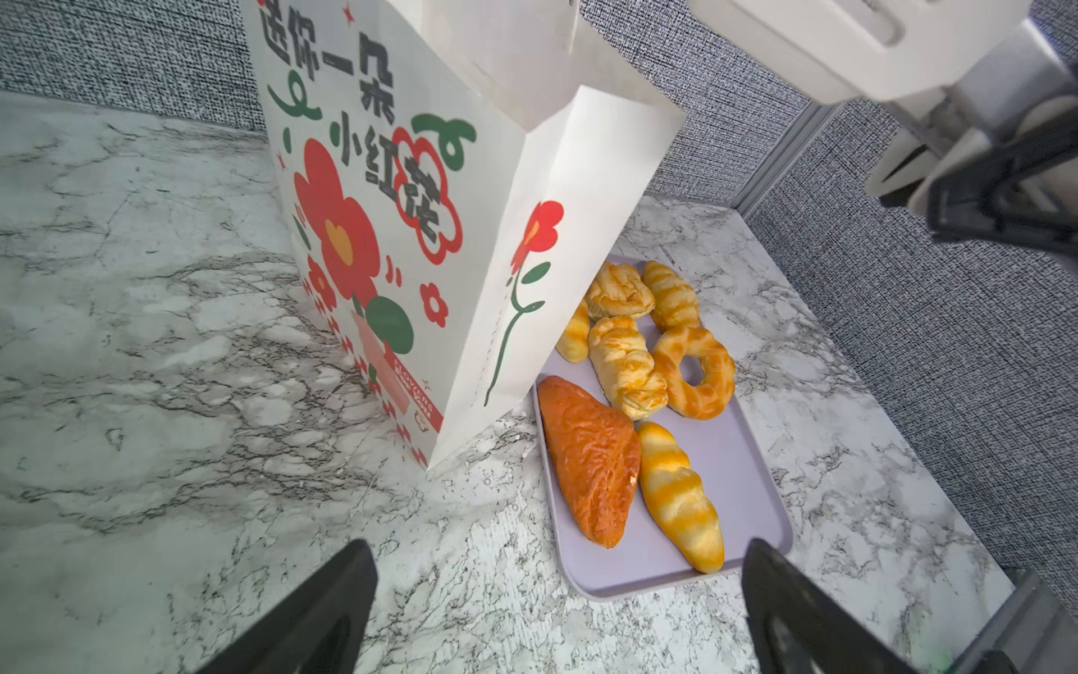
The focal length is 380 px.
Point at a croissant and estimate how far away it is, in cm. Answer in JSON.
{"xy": [634, 389], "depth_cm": 39.0}
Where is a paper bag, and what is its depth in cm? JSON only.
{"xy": [469, 134], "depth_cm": 12.8}
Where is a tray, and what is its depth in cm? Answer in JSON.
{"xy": [645, 565], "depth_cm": 32.9}
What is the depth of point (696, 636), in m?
0.315
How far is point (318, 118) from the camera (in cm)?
19.0
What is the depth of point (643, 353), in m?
0.400
